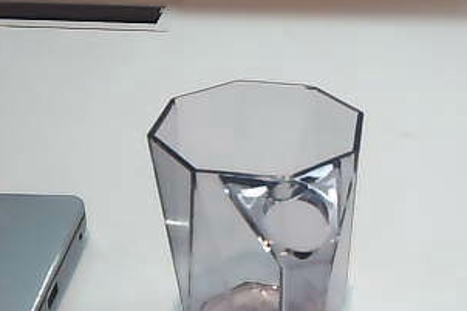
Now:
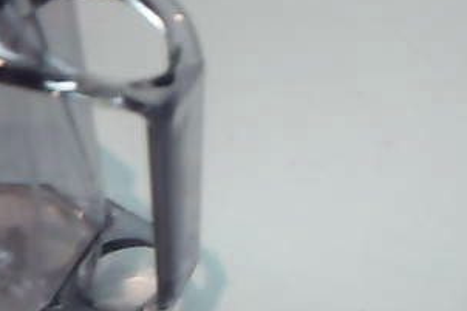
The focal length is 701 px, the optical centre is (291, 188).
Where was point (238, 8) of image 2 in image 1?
[448, 210]
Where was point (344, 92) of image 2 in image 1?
out of view
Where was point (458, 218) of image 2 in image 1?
out of view
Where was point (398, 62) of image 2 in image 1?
out of view
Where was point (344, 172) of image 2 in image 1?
out of view
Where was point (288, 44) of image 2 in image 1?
out of view
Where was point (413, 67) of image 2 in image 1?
out of view
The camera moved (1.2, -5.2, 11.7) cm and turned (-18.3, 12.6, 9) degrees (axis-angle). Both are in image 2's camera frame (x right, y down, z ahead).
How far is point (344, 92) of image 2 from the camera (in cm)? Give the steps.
Match in image 1: out of view, so can't triangulate
Depth by eye ~ 24.4 cm
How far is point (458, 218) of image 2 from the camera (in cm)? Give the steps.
Match in image 1: out of view, so can't triangulate
Depth by eye ~ 21.1 cm
